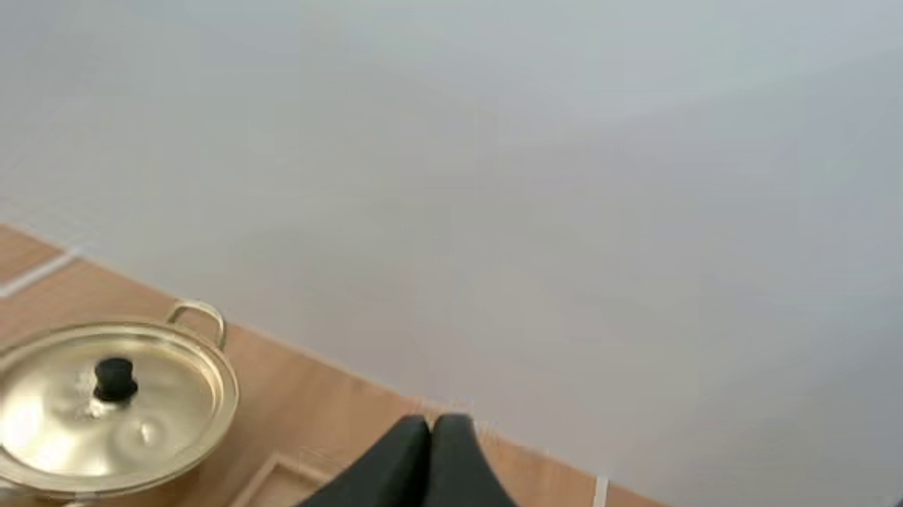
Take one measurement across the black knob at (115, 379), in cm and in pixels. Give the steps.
True size ≈ 3.1 cm
Edge pixels: (115, 358), (115, 401)
Size in the image = 401 − 358 = 43 px
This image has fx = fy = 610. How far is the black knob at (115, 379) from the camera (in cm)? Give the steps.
Distance = focal length × true size ÷ size in the image = 610 × 3.1 ÷ 43 = 44.0 cm
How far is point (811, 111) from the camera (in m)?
0.439
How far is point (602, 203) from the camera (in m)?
0.501
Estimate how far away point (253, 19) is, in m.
0.490
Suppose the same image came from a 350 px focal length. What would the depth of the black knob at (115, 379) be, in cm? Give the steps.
Distance = focal length × true size ÷ size in the image = 350 × 3.1 ÷ 43 = 25.2 cm
